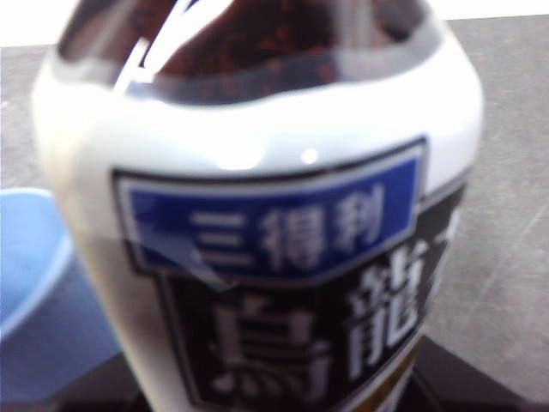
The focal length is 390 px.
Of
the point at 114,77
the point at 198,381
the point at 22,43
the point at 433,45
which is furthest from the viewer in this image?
the point at 22,43

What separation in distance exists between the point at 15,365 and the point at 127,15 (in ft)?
0.353

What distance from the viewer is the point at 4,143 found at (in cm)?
42.2

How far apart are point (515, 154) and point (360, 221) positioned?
283mm

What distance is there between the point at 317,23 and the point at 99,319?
0.123 metres

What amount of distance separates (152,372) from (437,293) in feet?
0.618

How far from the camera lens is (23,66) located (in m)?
0.595

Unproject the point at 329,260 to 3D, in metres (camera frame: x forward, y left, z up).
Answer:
(0.062, -0.008, -0.009)

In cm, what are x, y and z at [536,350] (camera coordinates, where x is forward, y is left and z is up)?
(19.3, -12.7, -7.3)

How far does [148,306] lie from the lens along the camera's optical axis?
6.3 centimetres

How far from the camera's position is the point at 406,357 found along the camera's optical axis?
3.23 inches

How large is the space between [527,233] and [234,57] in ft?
0.739

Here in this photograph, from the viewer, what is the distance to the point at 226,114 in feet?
0.275

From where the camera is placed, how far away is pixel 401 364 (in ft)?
0.269

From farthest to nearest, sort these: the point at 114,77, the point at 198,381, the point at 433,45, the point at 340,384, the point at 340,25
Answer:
the point at 433,45 → the point at 340,25 → the point at 114,77 → the point at 198,381 → the point at 340,384

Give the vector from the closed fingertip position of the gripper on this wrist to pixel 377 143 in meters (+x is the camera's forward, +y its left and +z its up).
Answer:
(0.024, -0.036, 0.053)

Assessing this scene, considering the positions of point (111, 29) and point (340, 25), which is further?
point (340, 25)

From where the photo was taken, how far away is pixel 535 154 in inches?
11.69

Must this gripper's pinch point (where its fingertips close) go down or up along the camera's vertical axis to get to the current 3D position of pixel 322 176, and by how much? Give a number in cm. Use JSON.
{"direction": "up", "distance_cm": 3.5}

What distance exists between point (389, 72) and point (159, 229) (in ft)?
0.494

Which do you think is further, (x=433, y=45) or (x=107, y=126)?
(x=433, y=45)

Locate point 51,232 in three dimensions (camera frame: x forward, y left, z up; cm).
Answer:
(16.4, 9.7, -1.2)

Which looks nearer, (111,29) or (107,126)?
(107,126)

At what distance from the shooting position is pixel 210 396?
0.245 ft

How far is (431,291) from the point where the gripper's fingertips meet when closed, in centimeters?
11.1

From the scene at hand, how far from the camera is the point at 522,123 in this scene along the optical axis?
1.077ft

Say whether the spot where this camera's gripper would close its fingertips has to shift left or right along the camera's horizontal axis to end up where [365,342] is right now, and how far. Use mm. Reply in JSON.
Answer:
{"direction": "right", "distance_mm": 18}
